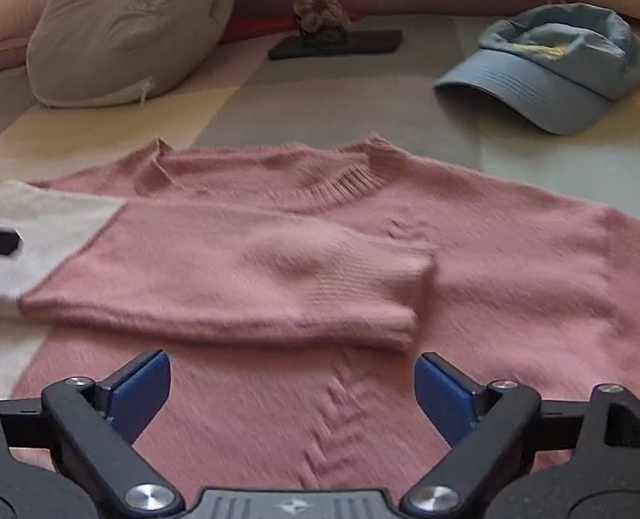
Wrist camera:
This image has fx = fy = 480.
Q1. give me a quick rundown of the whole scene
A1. A pink knit sweater lies on checked bedding with one sleeve folded across its front. Behind it are a blue cap, a greyish cushion and a small object on a dark flat base. Two gripper fingers reach in from the bottom of the frame.

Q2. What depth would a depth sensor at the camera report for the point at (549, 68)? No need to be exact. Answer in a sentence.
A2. Relative to the camera, the point at (549, 68) sits at a depth of 369 mm.

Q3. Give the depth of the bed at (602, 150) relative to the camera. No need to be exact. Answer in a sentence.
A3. The z-distance from the camera to the bed at (602, 150) is 328 mm.

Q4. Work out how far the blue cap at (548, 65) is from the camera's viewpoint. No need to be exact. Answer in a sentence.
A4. The blue cap at (548, 65) appears at a camera distance of 369 mm.

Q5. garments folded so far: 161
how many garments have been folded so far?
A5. 161 garments

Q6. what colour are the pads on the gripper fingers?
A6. Dark blue

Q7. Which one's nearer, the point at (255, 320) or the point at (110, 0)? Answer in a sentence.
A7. In the comparison between the point at (255, 320) and the point at (110, 0), the closer to the camera is the point at (255, 320).

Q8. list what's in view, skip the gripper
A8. Sweater, cap, cushions, dark-based object, checked bedding

